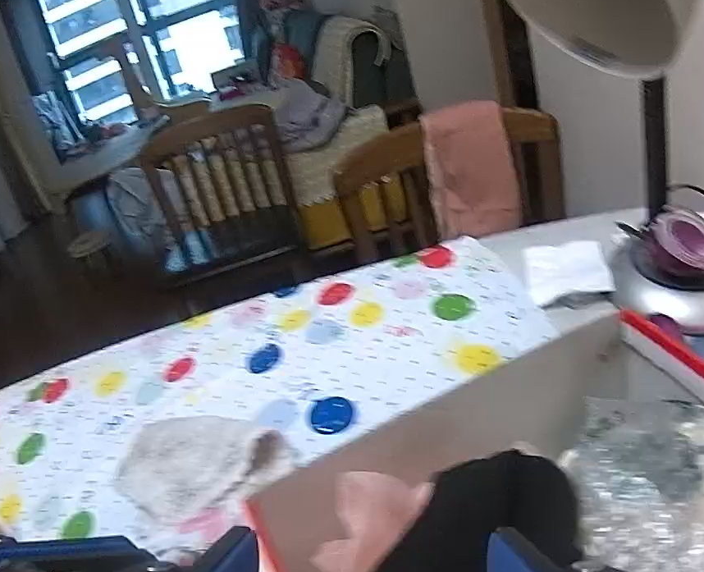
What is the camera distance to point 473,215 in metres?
1.158

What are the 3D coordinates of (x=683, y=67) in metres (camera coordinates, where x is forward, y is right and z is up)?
(0.673, 0.415, 0.300)

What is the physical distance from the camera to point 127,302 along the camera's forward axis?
2674mm

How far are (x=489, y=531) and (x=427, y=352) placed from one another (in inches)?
11.74

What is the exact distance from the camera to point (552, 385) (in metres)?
0.385

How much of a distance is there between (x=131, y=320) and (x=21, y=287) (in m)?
1.360

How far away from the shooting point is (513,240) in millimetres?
717

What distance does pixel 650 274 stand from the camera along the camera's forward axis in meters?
0.539

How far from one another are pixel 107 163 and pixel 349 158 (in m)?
2.689

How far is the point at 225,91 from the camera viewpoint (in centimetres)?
424.4

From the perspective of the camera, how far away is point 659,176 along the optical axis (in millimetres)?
551

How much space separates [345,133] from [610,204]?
3.757ft

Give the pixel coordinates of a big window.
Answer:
(125, 9)

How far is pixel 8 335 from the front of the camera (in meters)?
2.823

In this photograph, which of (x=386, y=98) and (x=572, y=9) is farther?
(x=386, y=98)

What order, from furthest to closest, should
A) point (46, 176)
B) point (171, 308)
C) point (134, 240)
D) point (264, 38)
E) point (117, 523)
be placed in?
point (46, 176) > point (264, 38) > point (134, 240) > point (171, 308) > point (117, 523)

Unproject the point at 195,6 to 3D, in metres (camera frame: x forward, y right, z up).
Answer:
(4.443, -1.238, 2.273)

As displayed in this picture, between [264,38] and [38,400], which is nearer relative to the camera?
[38,400]
